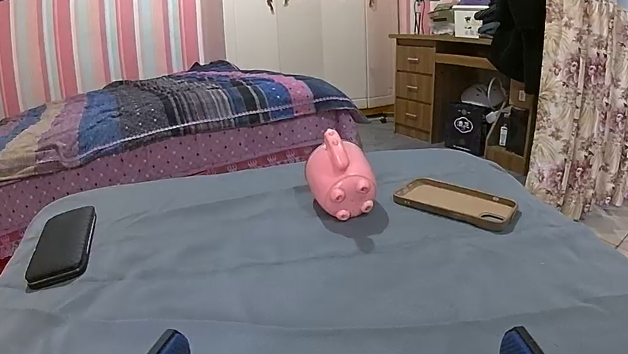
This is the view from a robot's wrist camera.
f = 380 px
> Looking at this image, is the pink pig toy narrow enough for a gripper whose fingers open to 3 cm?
no
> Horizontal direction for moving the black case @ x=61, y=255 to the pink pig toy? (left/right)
right
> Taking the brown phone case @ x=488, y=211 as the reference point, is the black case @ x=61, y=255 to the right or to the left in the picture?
left
